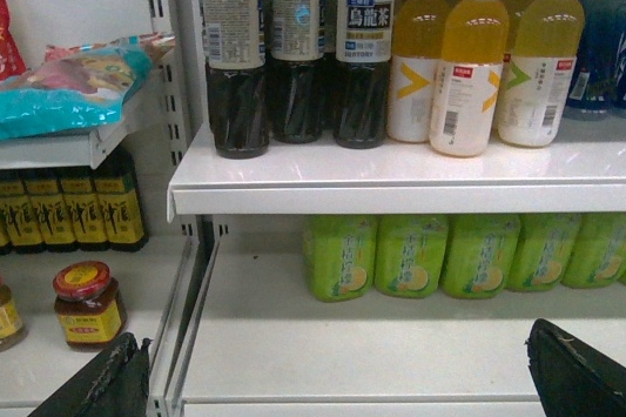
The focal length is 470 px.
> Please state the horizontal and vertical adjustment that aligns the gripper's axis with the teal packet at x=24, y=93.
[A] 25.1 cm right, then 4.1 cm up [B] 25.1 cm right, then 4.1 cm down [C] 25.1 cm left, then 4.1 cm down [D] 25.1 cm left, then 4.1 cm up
[C]
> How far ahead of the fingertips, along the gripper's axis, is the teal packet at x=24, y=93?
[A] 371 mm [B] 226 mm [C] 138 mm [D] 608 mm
[A]
